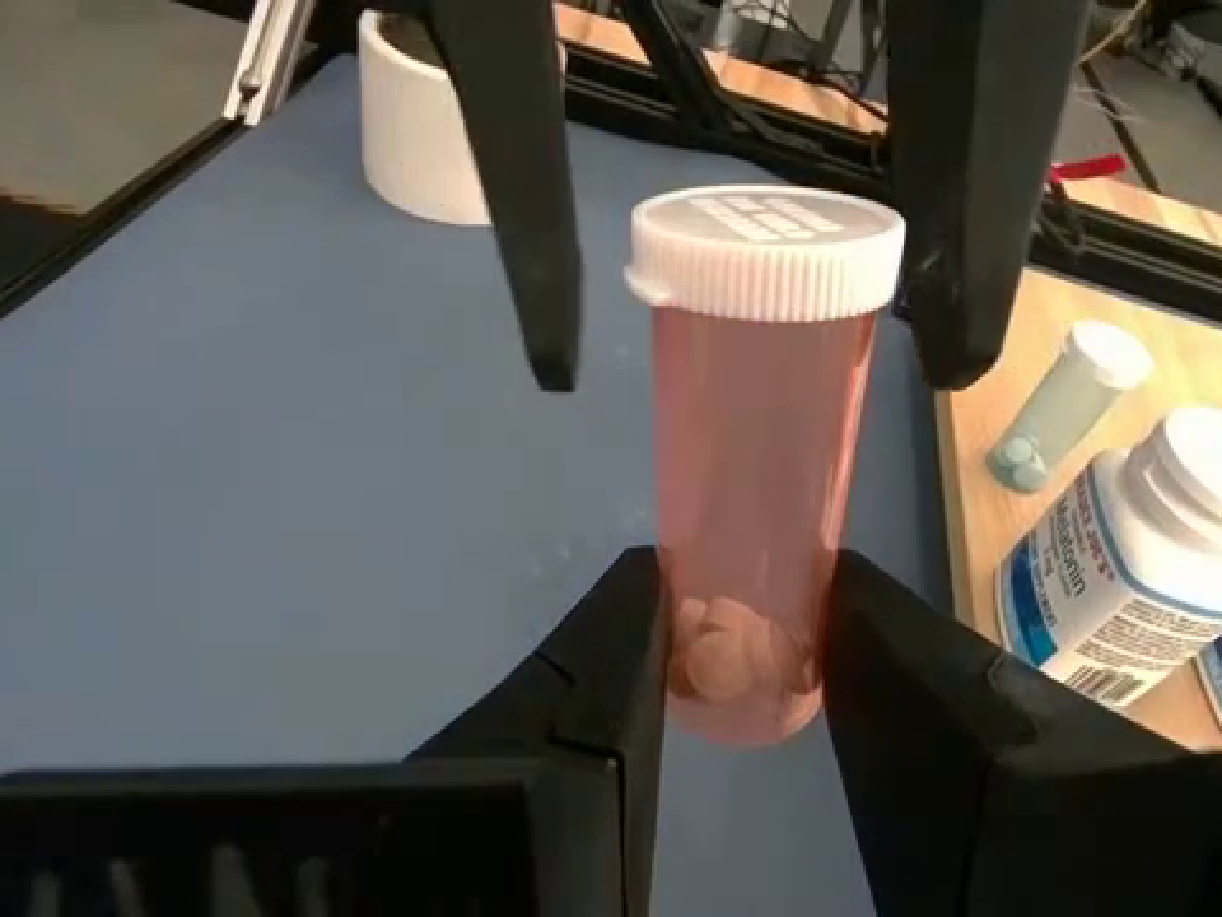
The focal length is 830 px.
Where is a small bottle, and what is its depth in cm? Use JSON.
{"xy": [1126, 582], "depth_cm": 18.4}
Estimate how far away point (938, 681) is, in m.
0.07
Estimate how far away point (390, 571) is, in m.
0.25
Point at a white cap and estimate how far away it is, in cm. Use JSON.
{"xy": [757, 253], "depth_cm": 6.9}
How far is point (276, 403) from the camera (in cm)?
28.1
